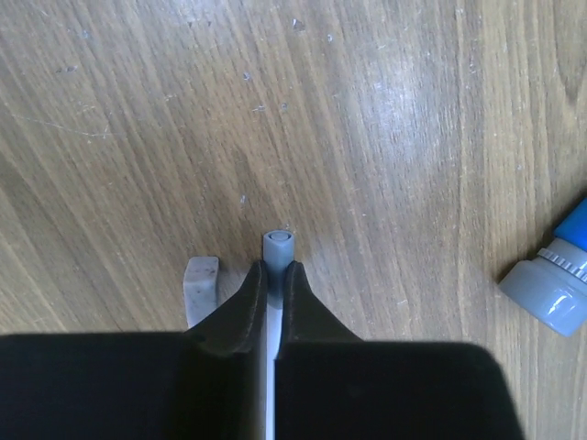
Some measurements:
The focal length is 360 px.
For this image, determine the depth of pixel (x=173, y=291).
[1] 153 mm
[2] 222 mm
[1]
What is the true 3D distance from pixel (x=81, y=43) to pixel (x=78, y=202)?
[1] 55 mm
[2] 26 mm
[1]
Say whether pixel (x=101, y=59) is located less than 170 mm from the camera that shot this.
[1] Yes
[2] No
[1]
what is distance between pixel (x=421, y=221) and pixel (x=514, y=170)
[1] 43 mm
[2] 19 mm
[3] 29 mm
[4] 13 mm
[1]
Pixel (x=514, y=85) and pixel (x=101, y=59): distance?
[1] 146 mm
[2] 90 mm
[1]
